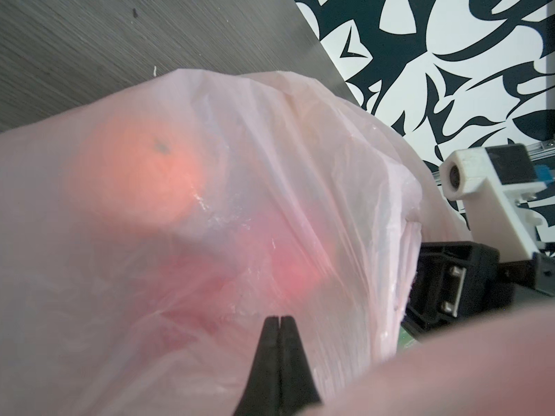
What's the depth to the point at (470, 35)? The depth is 50.7 cm.
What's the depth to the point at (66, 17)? The depth is 15.9 cm.
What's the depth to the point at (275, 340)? The depth is 8.0 cm.
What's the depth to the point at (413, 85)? The depth is 61.6 cm.
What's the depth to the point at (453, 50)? The depth is 53.6 cm.
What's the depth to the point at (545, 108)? The depth is 62.3 cm.
